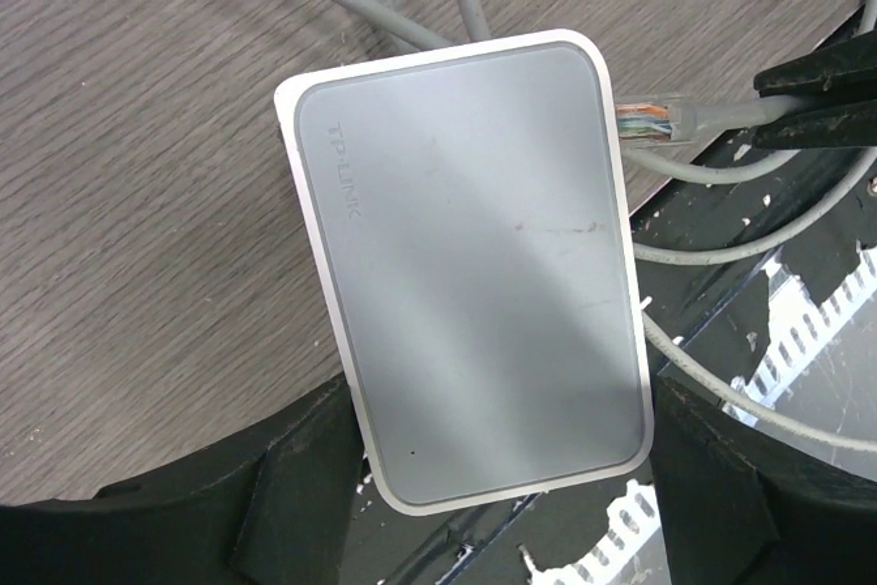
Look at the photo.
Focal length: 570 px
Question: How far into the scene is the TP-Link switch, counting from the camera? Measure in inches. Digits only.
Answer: 4.8

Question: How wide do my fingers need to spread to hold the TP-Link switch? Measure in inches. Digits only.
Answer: 2.7

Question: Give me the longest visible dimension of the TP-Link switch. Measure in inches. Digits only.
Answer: 4.0

